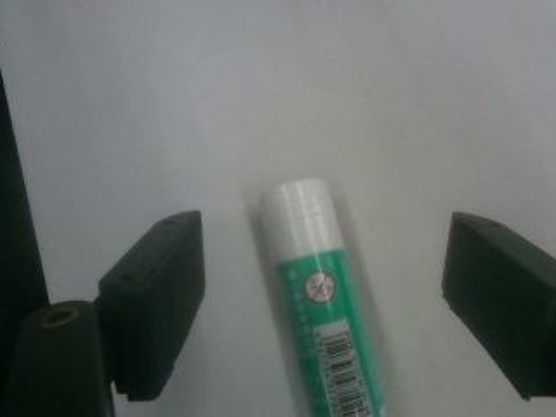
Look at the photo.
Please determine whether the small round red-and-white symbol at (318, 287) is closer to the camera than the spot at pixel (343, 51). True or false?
True.
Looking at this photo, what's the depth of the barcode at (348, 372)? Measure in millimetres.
115 mm.
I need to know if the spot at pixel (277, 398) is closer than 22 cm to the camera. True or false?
True.
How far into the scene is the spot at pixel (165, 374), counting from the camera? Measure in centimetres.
7.6 cm.
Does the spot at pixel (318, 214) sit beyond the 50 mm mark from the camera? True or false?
True.
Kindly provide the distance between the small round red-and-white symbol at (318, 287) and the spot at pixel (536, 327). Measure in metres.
0.062 m.
